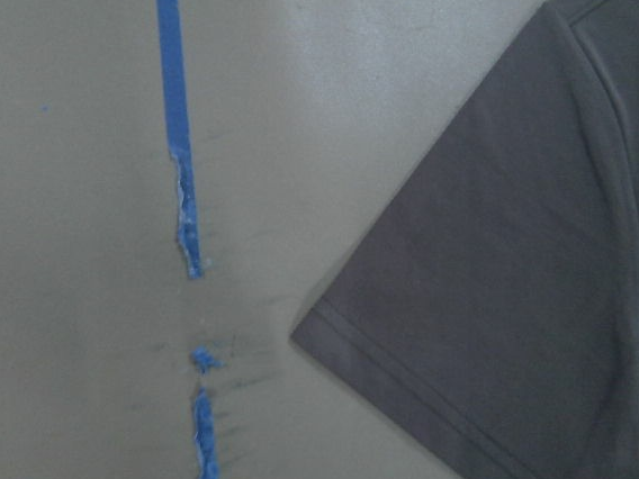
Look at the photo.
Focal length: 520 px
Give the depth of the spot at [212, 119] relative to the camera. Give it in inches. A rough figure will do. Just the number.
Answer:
8
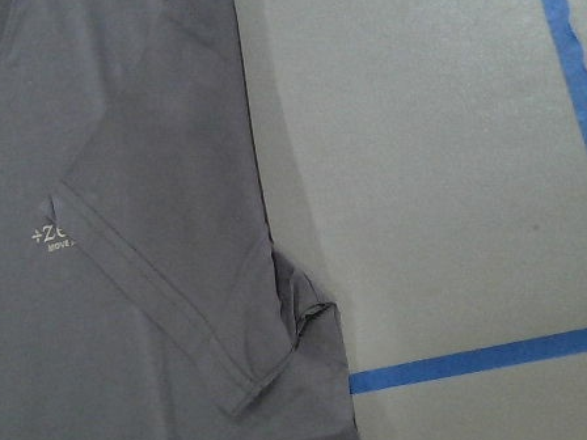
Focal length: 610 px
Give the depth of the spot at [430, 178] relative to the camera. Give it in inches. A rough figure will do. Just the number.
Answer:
11
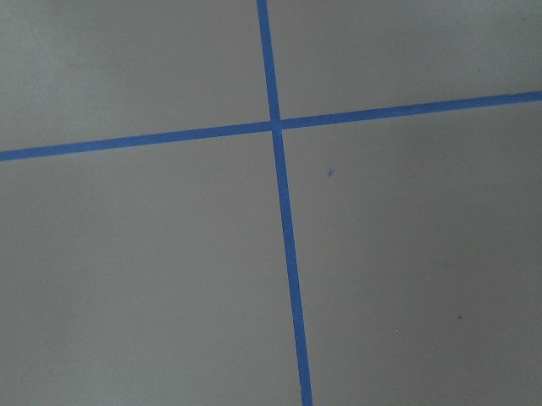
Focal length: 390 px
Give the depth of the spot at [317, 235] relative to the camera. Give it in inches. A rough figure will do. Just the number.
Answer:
15
